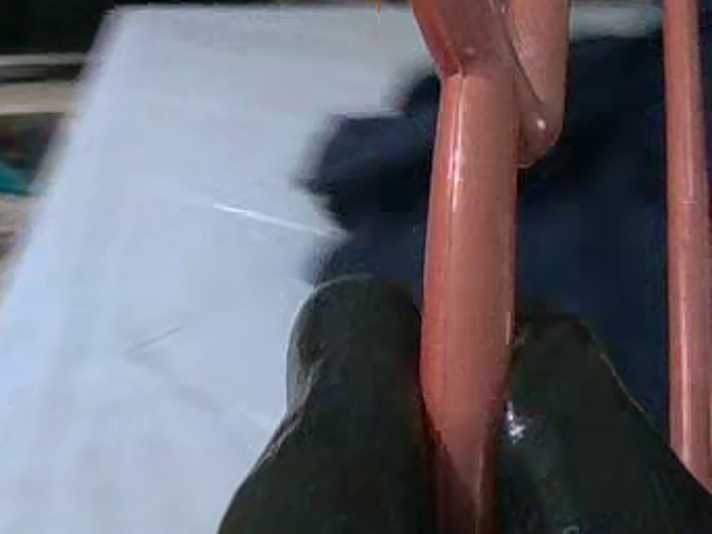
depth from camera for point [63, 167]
45.7 centimeters
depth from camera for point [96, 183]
43.5 centimeters
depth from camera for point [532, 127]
9.4 centimeters
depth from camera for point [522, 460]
6.5 centimeters
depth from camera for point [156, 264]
35.2 centimeters
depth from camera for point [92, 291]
32.9 centimeters
